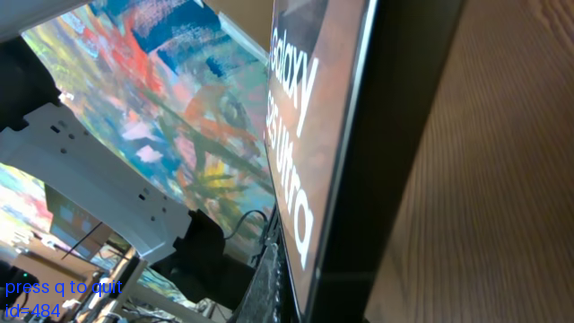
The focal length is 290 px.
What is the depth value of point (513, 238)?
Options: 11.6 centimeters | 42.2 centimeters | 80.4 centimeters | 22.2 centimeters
22.2 centimeters
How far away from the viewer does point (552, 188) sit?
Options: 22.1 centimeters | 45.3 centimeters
22.1 centimeters
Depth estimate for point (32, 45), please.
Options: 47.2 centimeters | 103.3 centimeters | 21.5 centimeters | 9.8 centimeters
103.3 centimeters
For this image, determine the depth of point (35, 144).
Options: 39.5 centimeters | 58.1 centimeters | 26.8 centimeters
26.8 centimeters
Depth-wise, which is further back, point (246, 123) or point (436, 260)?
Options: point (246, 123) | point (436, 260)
point (246, 123)
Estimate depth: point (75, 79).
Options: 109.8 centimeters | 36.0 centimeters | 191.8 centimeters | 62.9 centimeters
109.8 centimeters
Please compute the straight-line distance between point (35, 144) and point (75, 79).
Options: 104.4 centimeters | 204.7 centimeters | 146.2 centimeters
104.4 centimeters
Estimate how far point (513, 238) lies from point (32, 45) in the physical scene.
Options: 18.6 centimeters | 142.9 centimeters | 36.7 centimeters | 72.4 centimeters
142.9 centimeters
